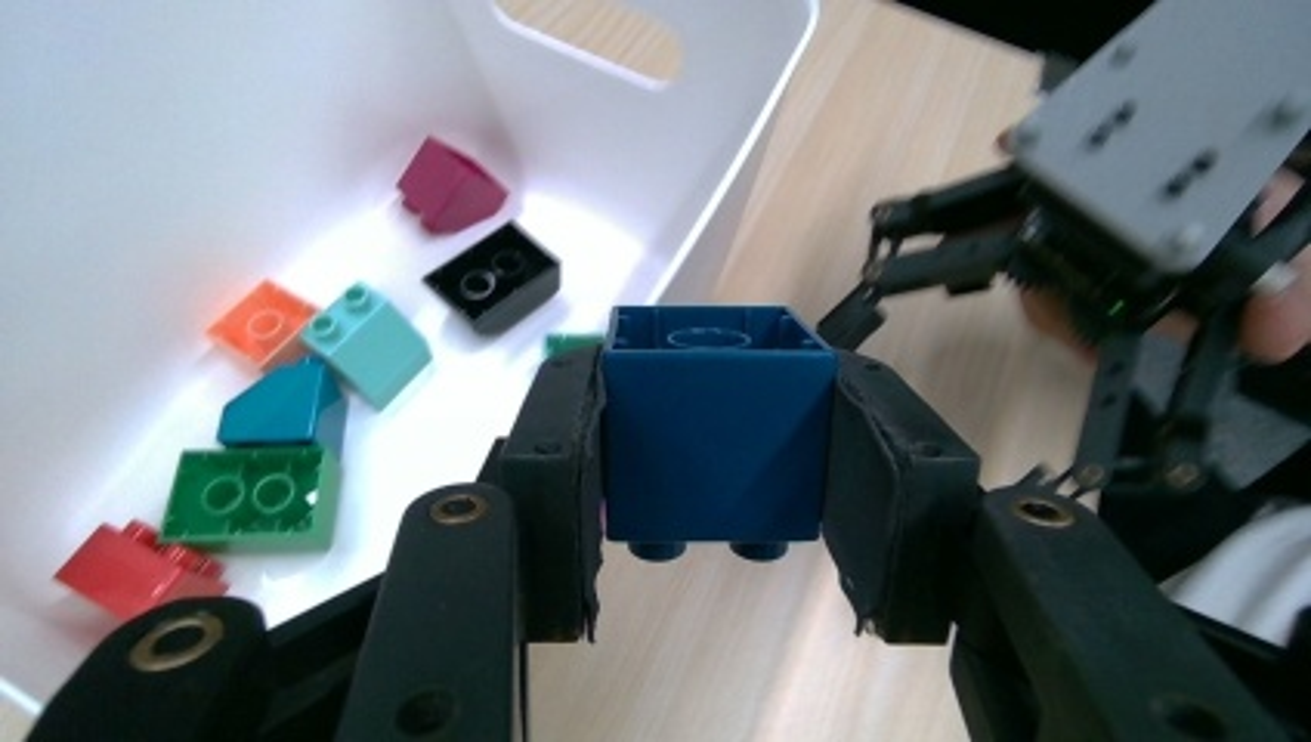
- Scanning the picture right to left like Arabic text, which would you reach first, the dark blue brick at x=715, y=443 or the green brick at x=255, y=496?
= the dark blue brick
- With left and right reversed by mistake, which of the light turquoise brick at x=369, y=335 or the red brick at x=131, y=564 would be picked as 'the one on the right'?
= the red brick
- From this camera angle, which side of the green brick at x=255, y=496 should you avoid searching to find the black brick at x=496, y=276: left or right?
= left
- Suppose a person claims the dark blue brick at x=715, y=443 is closer to the lens than the green brick at x=255, y=496. Is that person wrong or right?
= right
- To find the light turquoise brick at x=369, y=335 in the image after spotting the dark blue brick at x=715, y=443, should I look left or right?
= left
- Would 'it's to the left of the maroon brick at x=452, y=183' be a correct hint for locating the red brick at x=131, y=564 in this photo?
= yes
